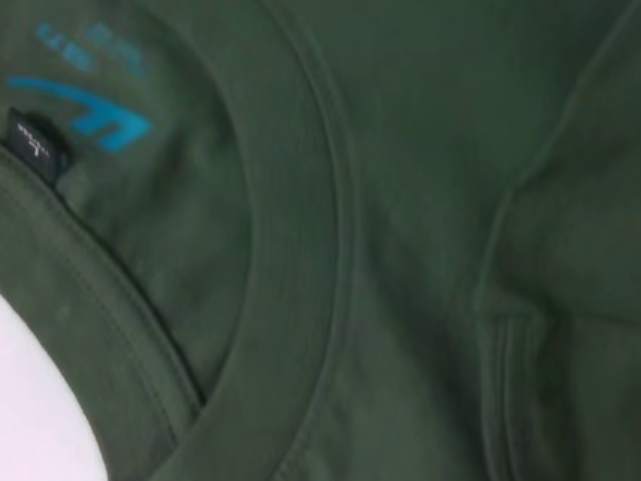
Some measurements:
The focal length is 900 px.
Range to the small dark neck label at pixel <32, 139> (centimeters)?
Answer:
Around 21.4 centimeters.
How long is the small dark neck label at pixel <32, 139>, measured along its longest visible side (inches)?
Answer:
0.7 inches or so.
